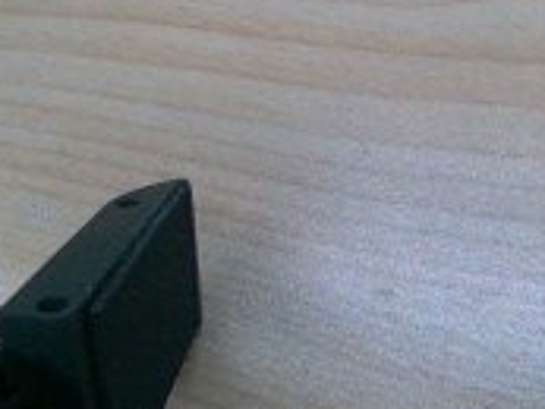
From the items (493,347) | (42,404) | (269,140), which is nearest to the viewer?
(42,404)

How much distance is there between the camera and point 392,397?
0.313ft

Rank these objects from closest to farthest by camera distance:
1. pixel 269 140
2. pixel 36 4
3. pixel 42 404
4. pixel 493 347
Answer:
1. pixel 42 404
2. pixel 493 347
3. pixel 269 140
4. pixel 36 4

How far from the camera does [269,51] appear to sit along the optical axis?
12.9 cm

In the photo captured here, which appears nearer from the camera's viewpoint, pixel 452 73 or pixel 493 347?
pixel 493 347

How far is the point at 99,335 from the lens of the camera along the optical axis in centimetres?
6.5

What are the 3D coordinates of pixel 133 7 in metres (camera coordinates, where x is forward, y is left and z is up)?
(0.139, 0.026, 0.038)

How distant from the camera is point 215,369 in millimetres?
101

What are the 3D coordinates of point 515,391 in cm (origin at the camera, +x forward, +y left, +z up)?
(9.3, -3.4, -2.7)

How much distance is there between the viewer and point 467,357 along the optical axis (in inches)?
3.82

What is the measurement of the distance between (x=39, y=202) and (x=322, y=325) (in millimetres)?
52

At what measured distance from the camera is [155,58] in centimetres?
13.1

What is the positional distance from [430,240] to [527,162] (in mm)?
23

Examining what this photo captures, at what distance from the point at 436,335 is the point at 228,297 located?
0.03m

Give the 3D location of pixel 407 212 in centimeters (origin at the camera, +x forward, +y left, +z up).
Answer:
(11.0, -2.2, -0.1)

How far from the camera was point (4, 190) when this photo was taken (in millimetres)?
121

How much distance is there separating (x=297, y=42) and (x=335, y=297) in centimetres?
5.2

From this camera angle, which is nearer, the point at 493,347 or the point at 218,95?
the point at 493,347

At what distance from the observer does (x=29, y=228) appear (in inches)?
4.62

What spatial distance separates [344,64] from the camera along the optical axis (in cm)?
12.6

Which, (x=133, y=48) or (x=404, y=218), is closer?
(x=404, y=218)

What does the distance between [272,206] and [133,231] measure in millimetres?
39
